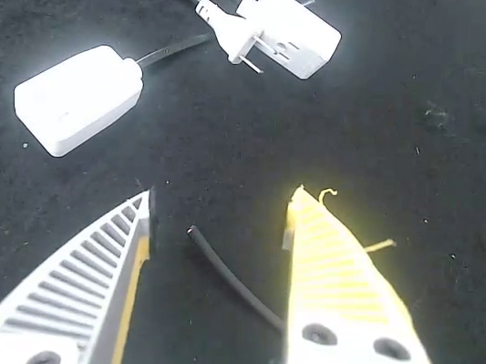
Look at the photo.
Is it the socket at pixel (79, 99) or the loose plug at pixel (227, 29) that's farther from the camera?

the loose plug

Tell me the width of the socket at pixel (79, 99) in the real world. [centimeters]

3.3 centimeters

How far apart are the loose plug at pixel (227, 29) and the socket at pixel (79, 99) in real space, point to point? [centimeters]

9.0 centimeters

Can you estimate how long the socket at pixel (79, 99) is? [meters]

0.055 meters

